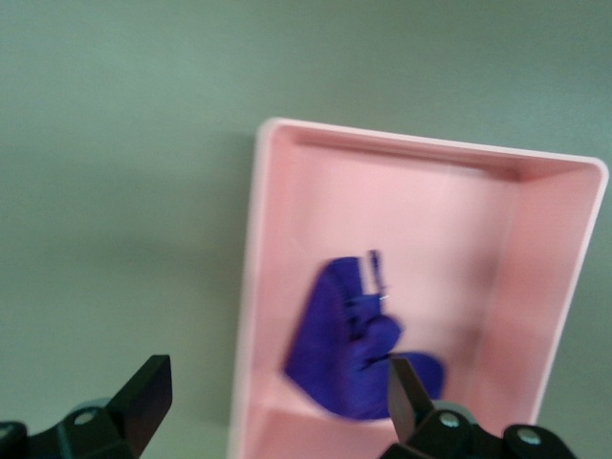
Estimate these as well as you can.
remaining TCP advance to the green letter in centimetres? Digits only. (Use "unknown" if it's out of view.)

unknown

